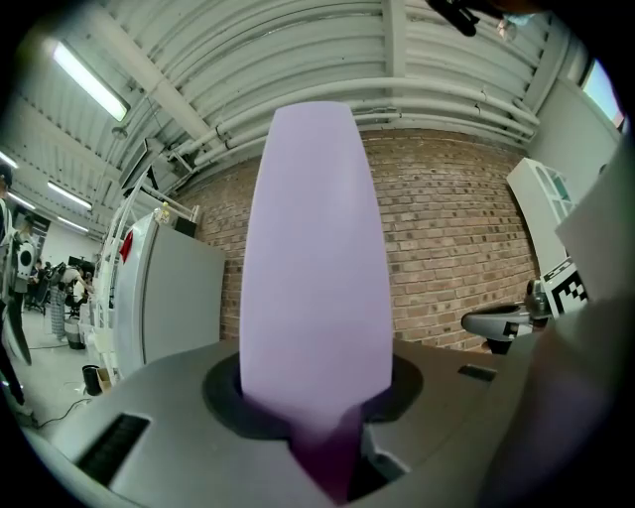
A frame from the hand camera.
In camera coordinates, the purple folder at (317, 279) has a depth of 0.07m.
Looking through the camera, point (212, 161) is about 1.25m away.
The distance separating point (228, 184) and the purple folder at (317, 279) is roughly 1.70m.
